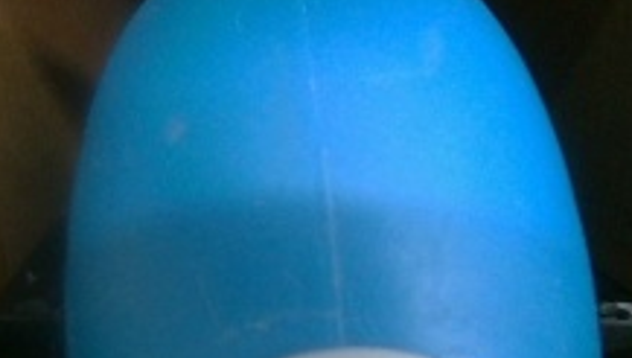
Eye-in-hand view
Prompt: Guess how far the spot at pixel 283,312 is from the lens. [mm]
Response: 66 mm

Prompt: How far does the camera sit from the spot at pixel 91,327 (mm)?
Response: 69 mm

Prompt: Tell me the distance from the viewpoint to the spot at pixel 292,321. [mm]
Response: 66 mm

Prompt: Give me the direct distance from the spot at pixel 158,275 to the spot at pixel 269,280. [mm]
Response: 12 mm

